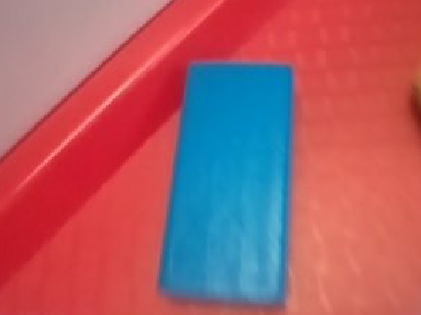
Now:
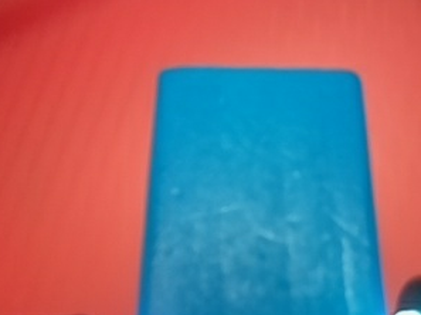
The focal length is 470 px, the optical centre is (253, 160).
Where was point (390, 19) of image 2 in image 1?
[376, 186]
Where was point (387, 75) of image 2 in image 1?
[404, 266]
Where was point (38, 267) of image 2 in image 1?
out of view
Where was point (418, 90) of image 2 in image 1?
out of view
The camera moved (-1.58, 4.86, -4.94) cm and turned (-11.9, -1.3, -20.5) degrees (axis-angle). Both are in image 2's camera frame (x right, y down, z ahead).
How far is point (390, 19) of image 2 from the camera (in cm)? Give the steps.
In image 1: (376, 186)
Lens distortion: small
With the camera's turn undone = (376, 186) rotated by (11.9, 1.3, 20.5) degrees = (388, 134)
Disparity in y = 134 - 19 = 115 px
Pixels from centre = 134 - 160 = -26 px
Depth = (focal length * move down - pixels from centre * move ahead) / disparity = (470 * 4.86 - (-26) * (-4.94)) / 115 = (2284.2 - 128.44) / 115 = 2155.76 / 115 = 18.7 cm
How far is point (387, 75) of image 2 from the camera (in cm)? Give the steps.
In image 1: (404, 266)
Lens distortion: small
With the camera's turn undone = (404, 266) rotated by (11.9, 1.3, 20.5) degrees = (382, 215)
Disparity in y = 215 - 75 = 140 px
Pixels from centre = 215 - 160 = 55 px
Depth = (focal length * move down - pixels from centre * move ahead) / disparity = (470 * 4.86 - 55 * (-4.94)) / 140 = (2284.2 - (-271.7)) / 140 = 2555.9 / 140 = 18.3 cm
